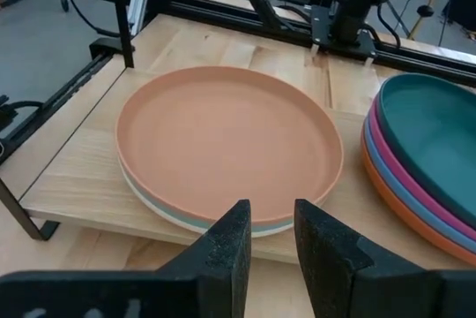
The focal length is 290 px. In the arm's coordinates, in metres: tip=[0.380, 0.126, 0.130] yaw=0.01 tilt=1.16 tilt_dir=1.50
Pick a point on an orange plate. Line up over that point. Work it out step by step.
Orange plate: at (425, 230)
Spot straight below the gripper: below the picture
Gap right in the picture ~ 0.136 m
Gap up in the picture ~ 0.050 m
Picture right, in the arm's axes = (cos(yaw), sin(yaw)) = (cos(0.01), sin(0.01)) = (1.000, 0.010)
Picture up, in the arm's axes = (-sin(yaw), cos(yaw)) = (-0.010, 1.000)
Move = gap right * picture right + gap up * picture up = 0.136 * (1.000, 0.010) + 0.050 * (-0.010, 1.000) = (0.136, 0.051) m
New position = tip + move = (0.380, 0.126) + (0.136, 0.051) = (0.516, 0.177) m
Length of the move = sqrt(0.136**2 + 0.051**2) = 0.145 m
Lined up to begin with (within 0.02 m)? 0.145 >= 0.02, so no
